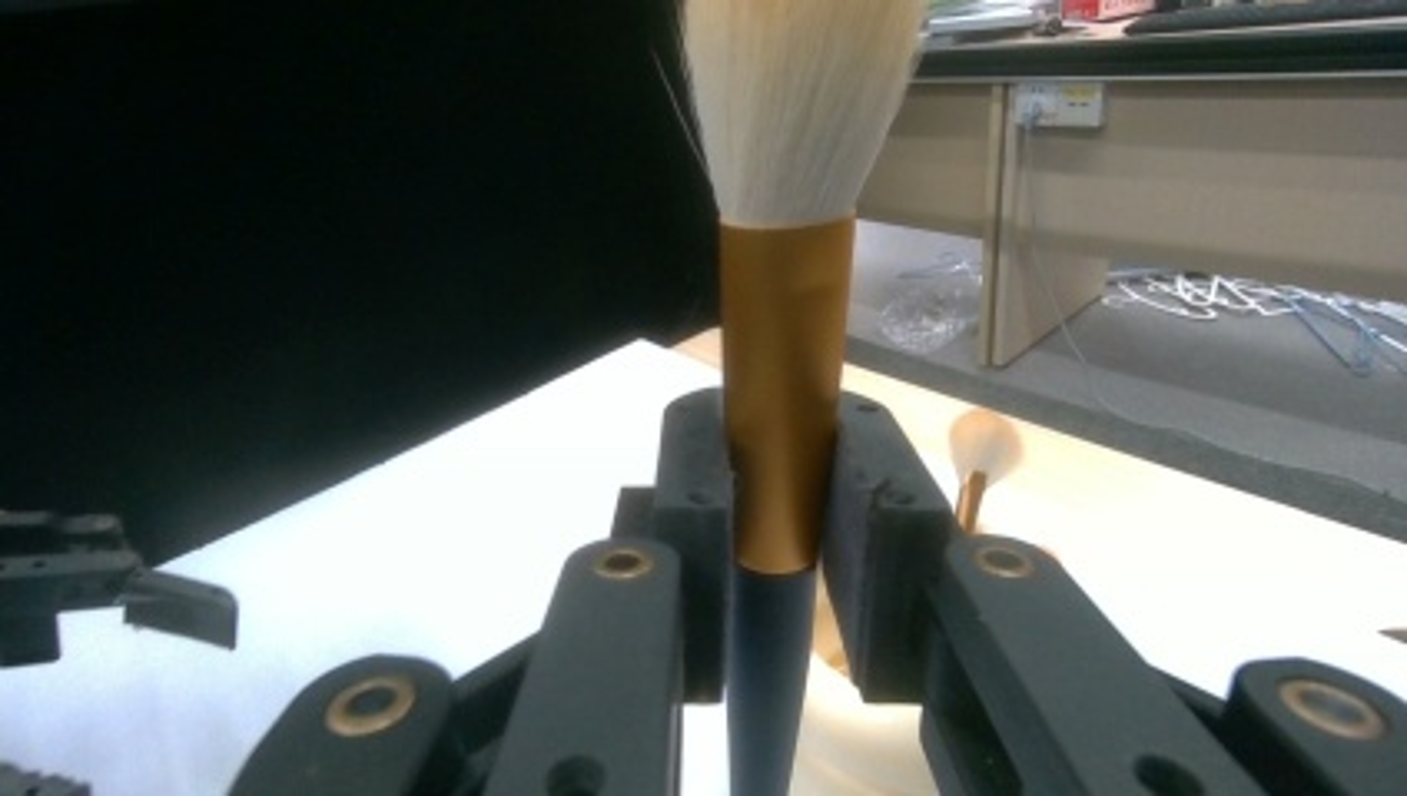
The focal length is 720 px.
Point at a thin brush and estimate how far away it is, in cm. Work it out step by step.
Pixel: (977, 456)
Edge pixels: (954, 469), (1013, 469)
Apparent size = 1013 − 954 = 59 px
True size ≈ 2.1 cm
Depth = focal length × true size ÷ apparent size = 720 × 2.1 ÷ 59 = 25.6 cm
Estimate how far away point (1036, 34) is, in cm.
143.1
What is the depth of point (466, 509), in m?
0.476
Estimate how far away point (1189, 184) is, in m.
1.372
